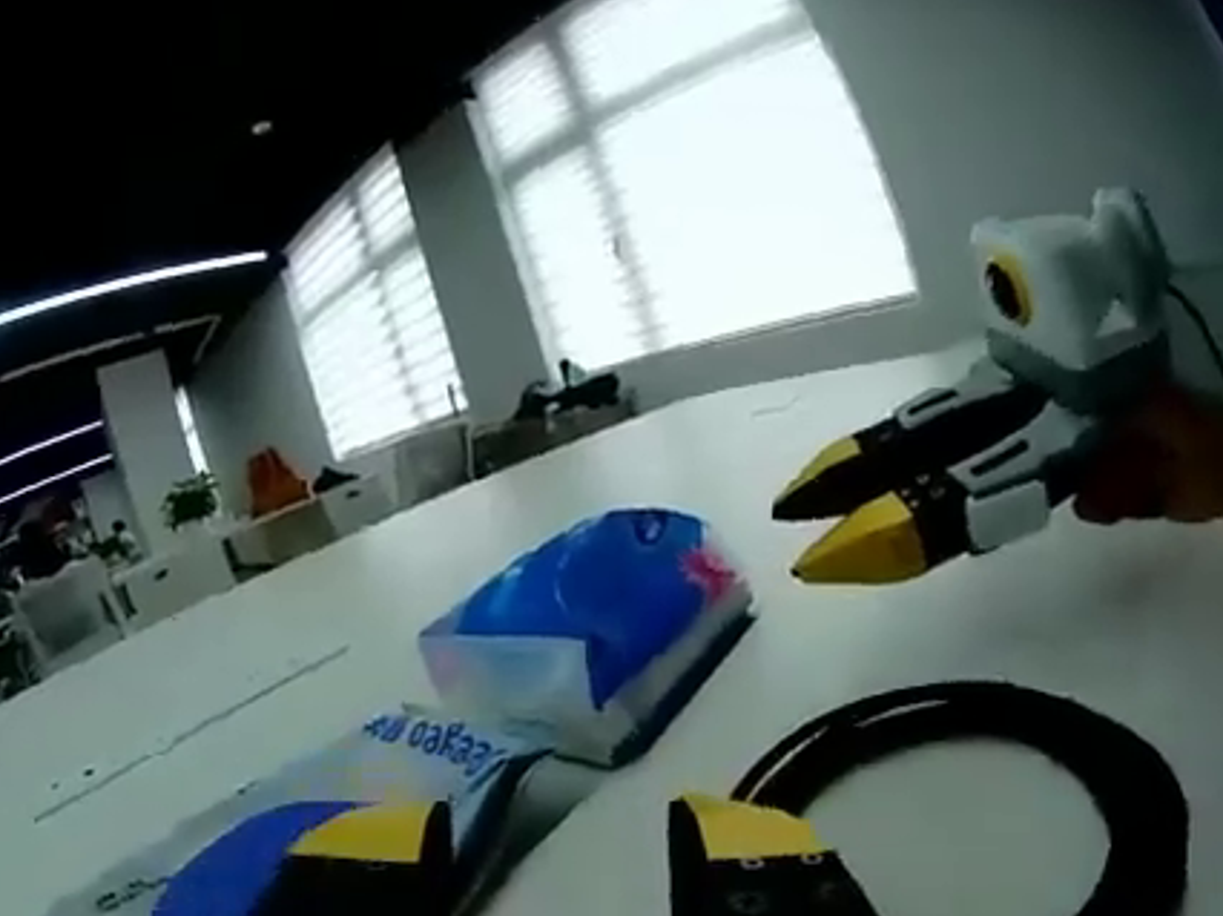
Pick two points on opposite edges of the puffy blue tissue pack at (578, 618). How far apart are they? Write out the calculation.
True size ≈ 9.3 cm
Opposite edges: (528, 552), (662, 728)
Apparent size = √((662 − 528)² + (728 − 552)²) = 221 px
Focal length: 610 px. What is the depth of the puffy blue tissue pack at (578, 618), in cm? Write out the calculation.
Depth = focal length × true size ÷ apparent size = 610 × 9.3 ÷ 221 = 25.7 cm
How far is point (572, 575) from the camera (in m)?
0.249
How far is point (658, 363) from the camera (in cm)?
256.1
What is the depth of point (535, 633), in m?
0.235
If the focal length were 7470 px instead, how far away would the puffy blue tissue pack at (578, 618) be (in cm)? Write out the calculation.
Depth = focal length × true size ÷ apparent size = 7470 × 9.3 ÷ 221 = 314.3 cm
